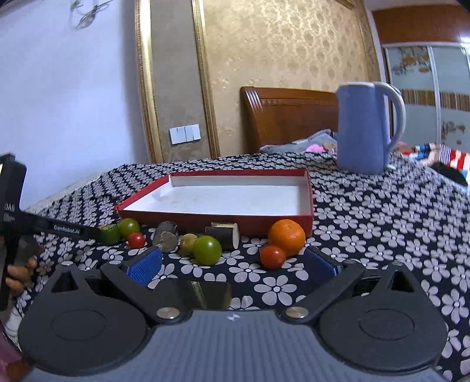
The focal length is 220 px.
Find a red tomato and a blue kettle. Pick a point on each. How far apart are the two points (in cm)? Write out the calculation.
Red tomato: at (272, 256), depth ≈ 21.3 cm
Blue kettle: at (363, 129), depth ≈ 44.6 cm
Gap across the image ≈ 35.2 cm
Depth gap = 44.6 - 21.3 = 23.3 cm
Total distance = √(gap across the image² + depth gap²) = √(35.2² + 23.3²) = 42.2 cm
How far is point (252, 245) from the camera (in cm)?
26.6
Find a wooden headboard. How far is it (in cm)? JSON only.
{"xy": [288, 117], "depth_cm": 143.3}
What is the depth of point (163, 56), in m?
1.00
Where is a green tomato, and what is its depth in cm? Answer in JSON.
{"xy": [207, 250], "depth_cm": 23.2}
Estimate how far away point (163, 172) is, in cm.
70.8
